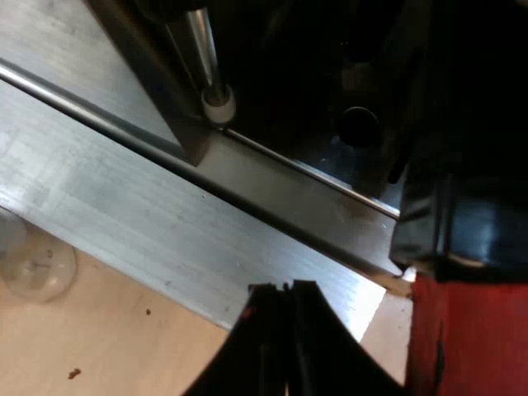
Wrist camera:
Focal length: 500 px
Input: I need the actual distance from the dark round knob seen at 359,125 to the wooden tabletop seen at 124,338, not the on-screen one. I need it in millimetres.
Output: 162 millimetres
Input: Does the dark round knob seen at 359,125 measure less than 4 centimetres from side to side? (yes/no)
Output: yes
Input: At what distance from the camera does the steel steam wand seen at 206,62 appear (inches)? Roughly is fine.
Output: 6 inches
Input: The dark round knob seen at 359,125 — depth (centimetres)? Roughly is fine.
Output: 23 centimetres
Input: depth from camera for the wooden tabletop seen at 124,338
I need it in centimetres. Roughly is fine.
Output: 26 centimetres
